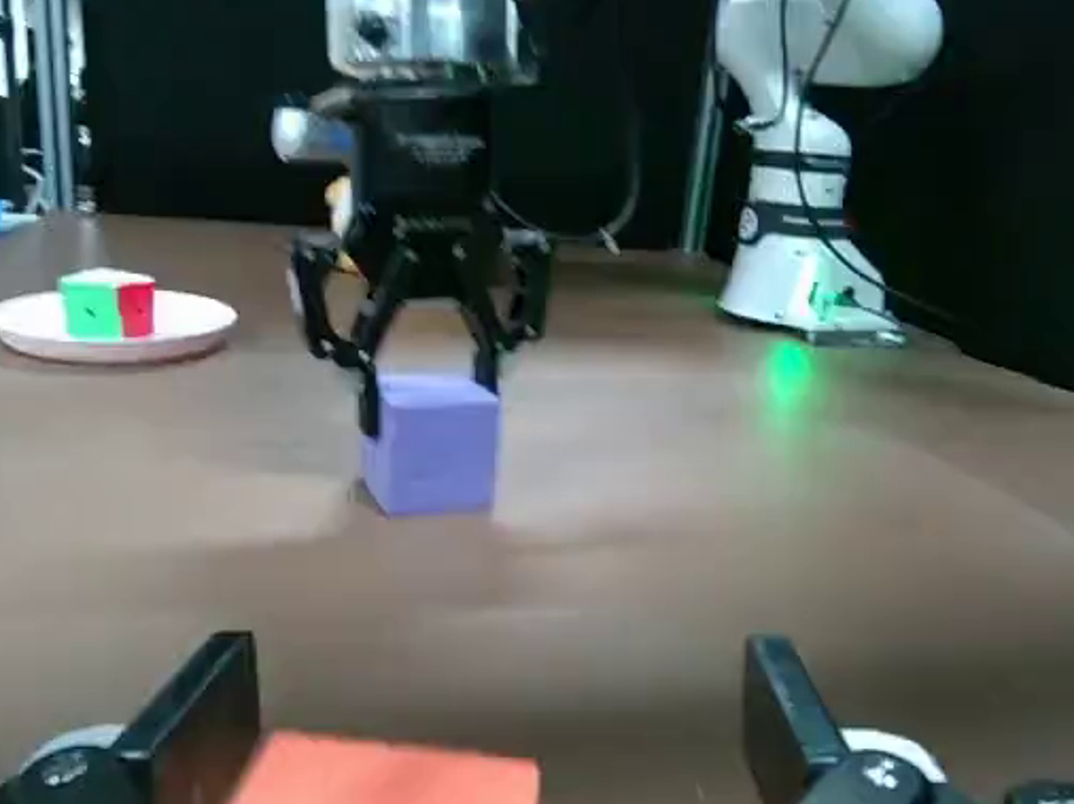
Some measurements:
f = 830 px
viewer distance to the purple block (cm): 42
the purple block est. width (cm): 7
